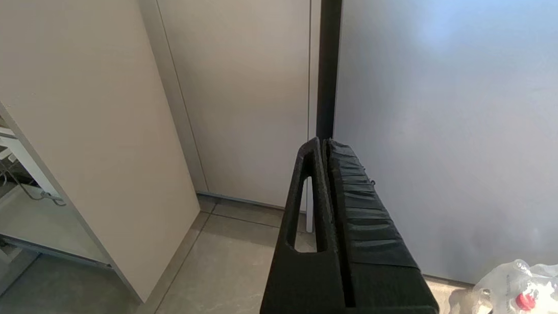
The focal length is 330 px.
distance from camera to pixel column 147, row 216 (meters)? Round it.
Estimated at 0.75 meters.

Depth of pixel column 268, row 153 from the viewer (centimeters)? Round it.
87 centimeters.

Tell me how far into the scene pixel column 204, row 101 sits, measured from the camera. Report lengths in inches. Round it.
It's roughly 32 inches from the lens.

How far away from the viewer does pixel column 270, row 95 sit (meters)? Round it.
Pixel column 270, row 95 sits about 0.73 meters away.

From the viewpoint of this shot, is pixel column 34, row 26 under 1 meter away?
Yes

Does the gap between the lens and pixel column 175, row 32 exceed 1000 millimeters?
No

